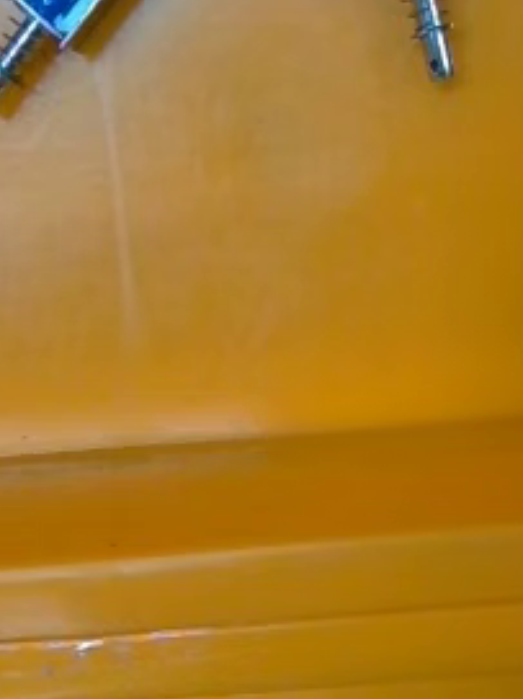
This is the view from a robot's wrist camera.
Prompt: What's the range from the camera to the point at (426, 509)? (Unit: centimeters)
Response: 18.7 cm

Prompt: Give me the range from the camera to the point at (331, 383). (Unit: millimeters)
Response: 237 mm

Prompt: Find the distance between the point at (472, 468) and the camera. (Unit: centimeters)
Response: 20.7 cm

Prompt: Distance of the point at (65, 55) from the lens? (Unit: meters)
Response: 0.232 m

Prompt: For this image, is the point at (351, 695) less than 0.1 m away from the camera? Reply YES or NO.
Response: NO

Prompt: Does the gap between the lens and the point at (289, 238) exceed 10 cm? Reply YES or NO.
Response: YES

